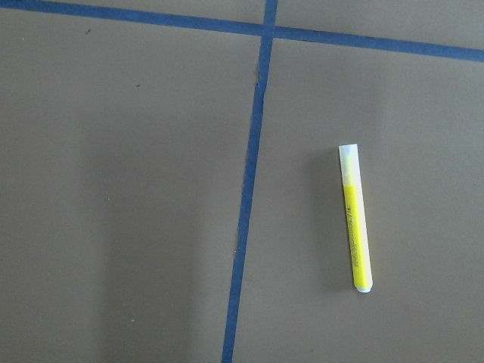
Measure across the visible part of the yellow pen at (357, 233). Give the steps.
Real size ≈ 13.4 cm
Endpoints: (347, 145), (364, 292)
Apparent size = √((364 - 347)² + (292 - 145)²) = 148 px
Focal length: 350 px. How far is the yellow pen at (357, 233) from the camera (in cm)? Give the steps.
Distance from the camera = focal length · real size / apparent size = 350 · 13.4 / 148 = 31.7 cm
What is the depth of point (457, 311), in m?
0.324
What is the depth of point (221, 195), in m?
0.320
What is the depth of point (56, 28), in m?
0.313
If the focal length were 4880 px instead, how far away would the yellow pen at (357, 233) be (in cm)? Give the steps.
Distance from the camera = focal length · real size / apparent size = 4880 · 13.4 / 148 = 441.8 cm
